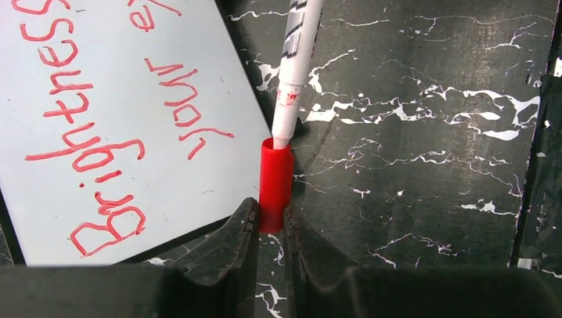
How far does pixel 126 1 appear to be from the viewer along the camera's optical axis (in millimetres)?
273

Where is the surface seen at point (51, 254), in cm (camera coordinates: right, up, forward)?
(-13.7, -5.7, 19.6)

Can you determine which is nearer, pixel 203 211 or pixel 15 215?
pixel 15 215

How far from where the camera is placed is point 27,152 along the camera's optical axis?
0.205 meters

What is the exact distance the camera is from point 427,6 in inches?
11.88

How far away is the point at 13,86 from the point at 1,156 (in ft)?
0.154

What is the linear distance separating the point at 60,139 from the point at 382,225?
27.0 cm

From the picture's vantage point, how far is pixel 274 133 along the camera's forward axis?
0.404 ft

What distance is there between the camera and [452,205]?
301mm

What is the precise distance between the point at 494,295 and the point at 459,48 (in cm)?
31.6

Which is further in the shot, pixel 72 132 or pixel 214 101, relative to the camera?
pixel 214 101

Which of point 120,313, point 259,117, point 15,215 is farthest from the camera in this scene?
point 259,117

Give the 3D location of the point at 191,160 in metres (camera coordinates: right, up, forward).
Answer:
(-0.070, -0.002, 0.262)

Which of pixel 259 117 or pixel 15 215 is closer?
pixel 15 215

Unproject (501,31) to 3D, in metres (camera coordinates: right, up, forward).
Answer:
(0.186, 0.107, 0.287)

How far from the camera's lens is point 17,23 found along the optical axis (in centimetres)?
22.3

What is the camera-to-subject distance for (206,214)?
0.837ft

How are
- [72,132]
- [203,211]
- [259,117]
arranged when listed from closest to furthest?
[72,132]
[203,211]
[259,117]

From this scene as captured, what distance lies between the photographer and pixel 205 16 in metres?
0.313

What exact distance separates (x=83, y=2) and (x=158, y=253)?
0.196 meters

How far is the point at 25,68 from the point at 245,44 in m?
0.195

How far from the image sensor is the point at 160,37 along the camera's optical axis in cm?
28.0
